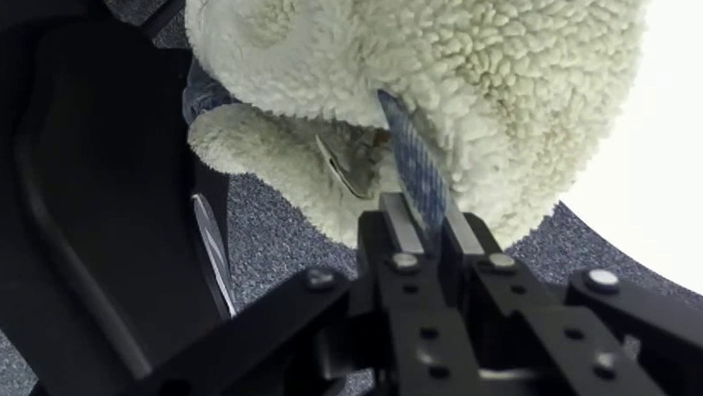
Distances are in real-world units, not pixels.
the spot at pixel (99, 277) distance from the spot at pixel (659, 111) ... 44.8cm
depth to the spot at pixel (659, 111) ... 50.7cm
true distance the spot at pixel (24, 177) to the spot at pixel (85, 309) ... 8.4cm
